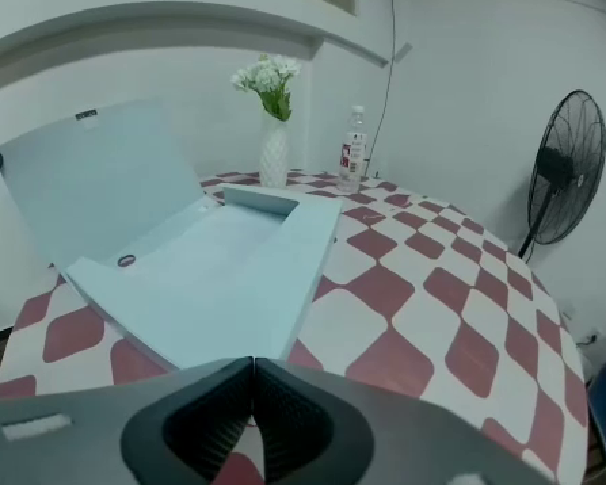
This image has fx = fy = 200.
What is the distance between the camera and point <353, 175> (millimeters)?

About 542mm

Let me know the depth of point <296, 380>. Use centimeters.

About 7.7cm

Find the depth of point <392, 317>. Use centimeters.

About 21.7cm

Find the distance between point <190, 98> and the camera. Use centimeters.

About 76.4cm

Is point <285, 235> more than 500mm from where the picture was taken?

No

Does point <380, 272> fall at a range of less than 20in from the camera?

Yes

